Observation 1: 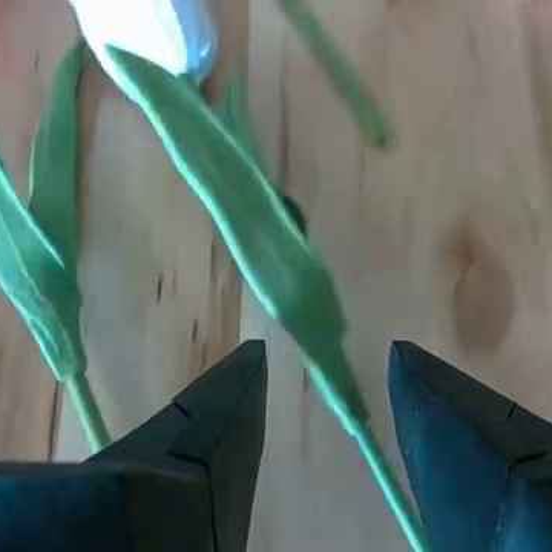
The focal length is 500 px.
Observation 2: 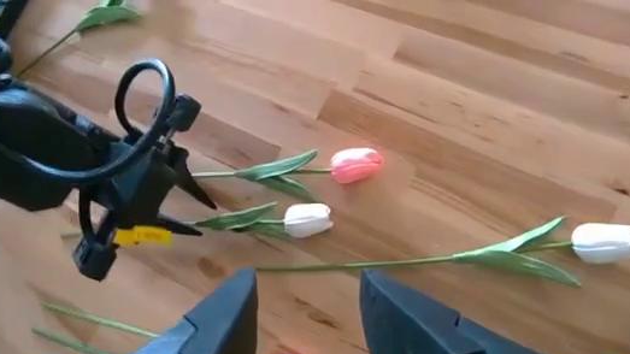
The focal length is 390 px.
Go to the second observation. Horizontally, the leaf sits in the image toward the right.
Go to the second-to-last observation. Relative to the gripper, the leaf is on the left.
